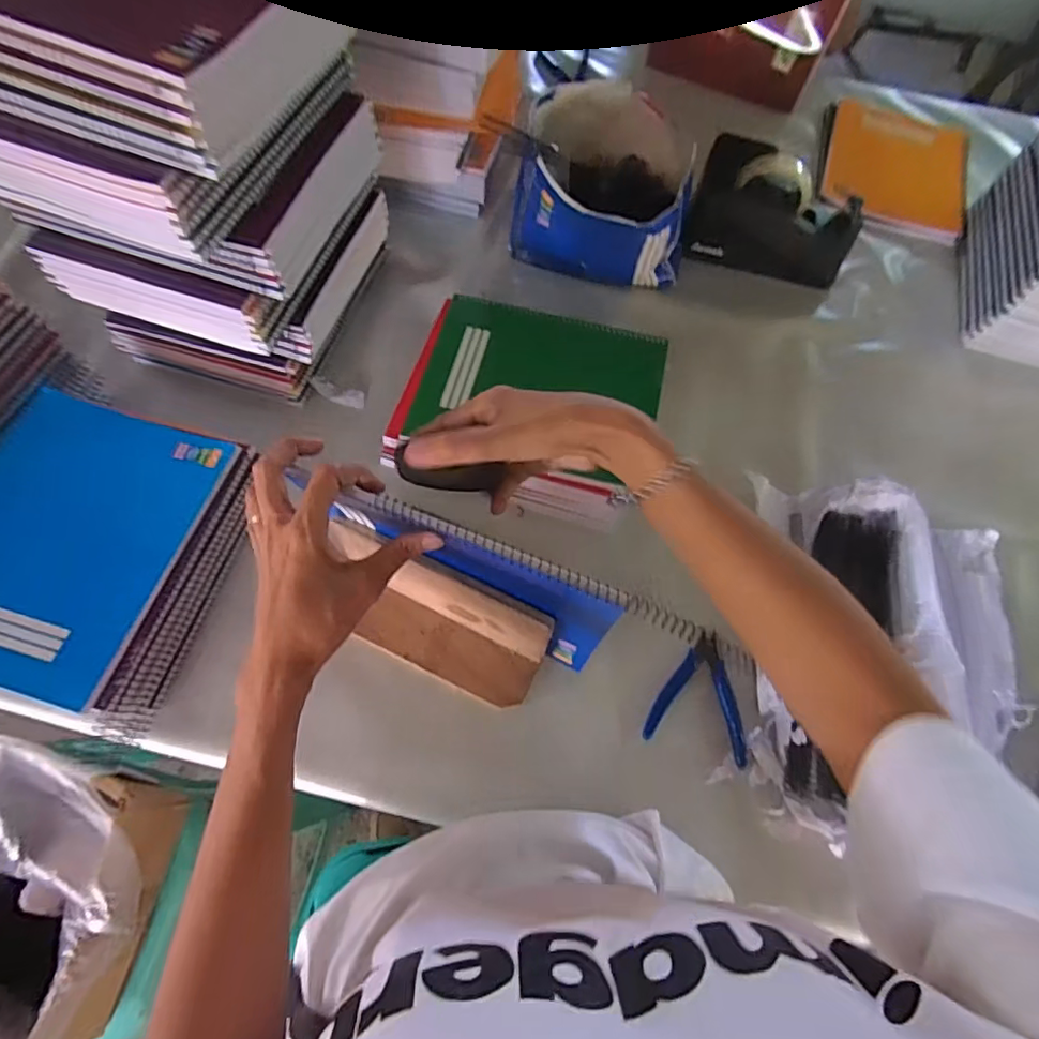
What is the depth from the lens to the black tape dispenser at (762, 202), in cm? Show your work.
Edges: (696, 189), (855, 242)
Physical size across the view ≈ 20.6 cm
Apparent size = √((855 − 696)² + (242 − 189)²) = 168 px
Focal length ≈ 600 px
Depth = focal length × physical size / apparent size = 600 × 20.6 / 168 = 73.6 cm
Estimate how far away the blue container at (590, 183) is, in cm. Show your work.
Edges: (601, 79), (601, 283)
Physical size across the view ≈ 25.0 cm
Apparent size = 283 − 79 = 204 px
Depth = focal length × physical size / apparent size = 600 × 25.0 / 204 = 73.5 cm
